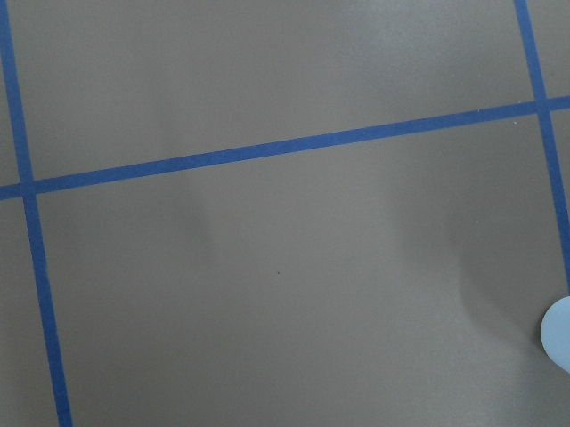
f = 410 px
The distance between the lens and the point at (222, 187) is 31 cm.
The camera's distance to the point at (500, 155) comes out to 32 cm.
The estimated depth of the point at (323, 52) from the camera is 32 cm.
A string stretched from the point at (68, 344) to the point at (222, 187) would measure 16 cm.
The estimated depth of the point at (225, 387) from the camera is 31 cm.
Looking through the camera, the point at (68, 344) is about 31 cm away.
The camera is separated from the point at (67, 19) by 31 cm.
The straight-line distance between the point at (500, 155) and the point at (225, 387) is 28 cm.
